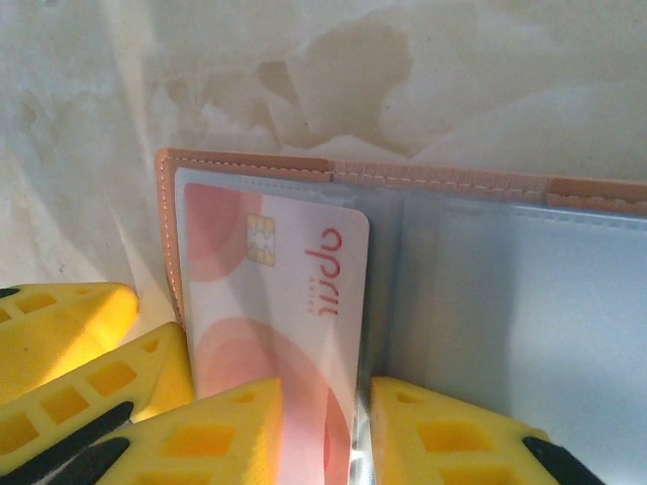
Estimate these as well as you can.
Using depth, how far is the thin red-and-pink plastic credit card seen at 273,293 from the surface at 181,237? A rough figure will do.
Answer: approx 0.04m
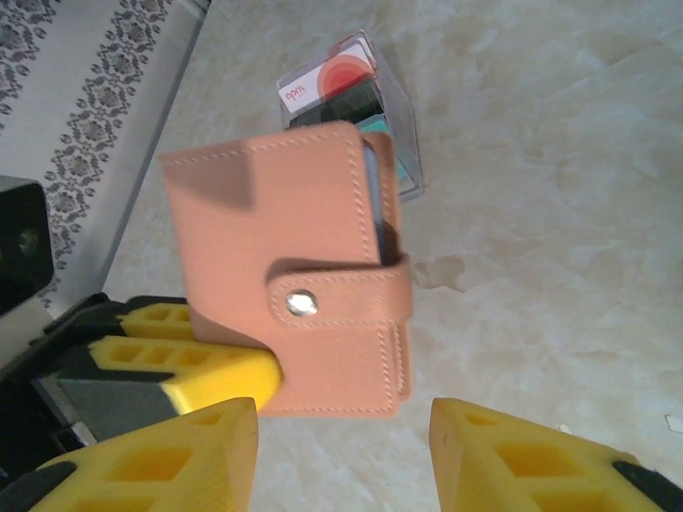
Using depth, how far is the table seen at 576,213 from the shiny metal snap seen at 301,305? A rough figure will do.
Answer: approx 0.22m
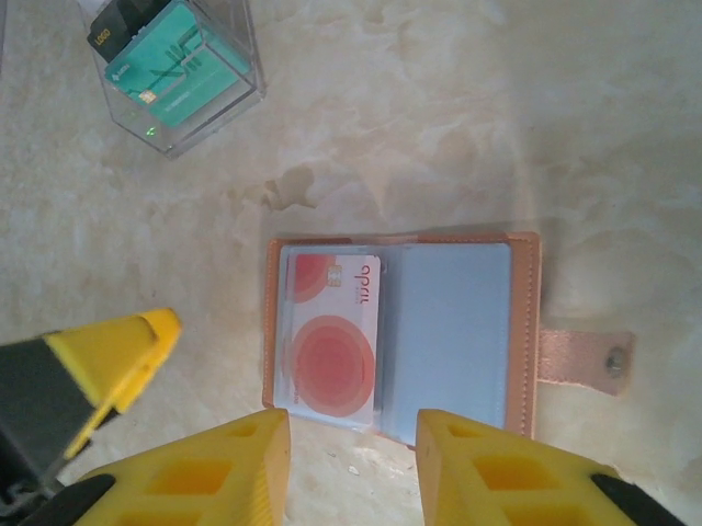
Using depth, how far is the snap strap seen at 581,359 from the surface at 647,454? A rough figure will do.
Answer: approx 0.04m
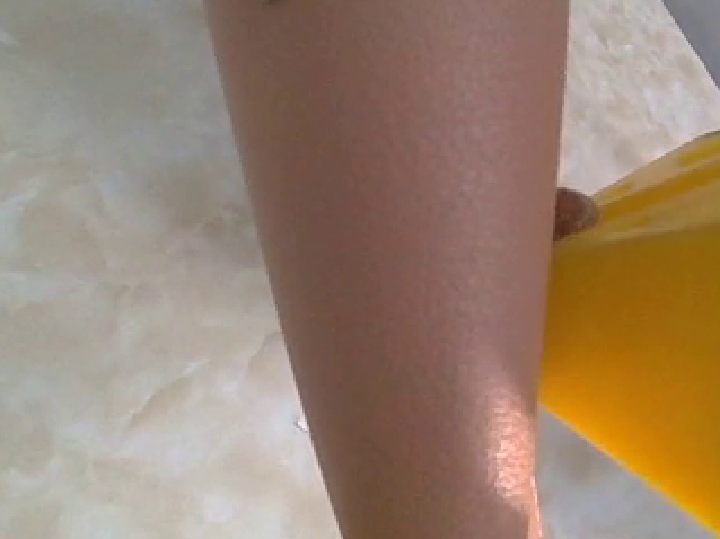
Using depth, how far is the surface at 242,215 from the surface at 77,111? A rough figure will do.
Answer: approx 0.06m
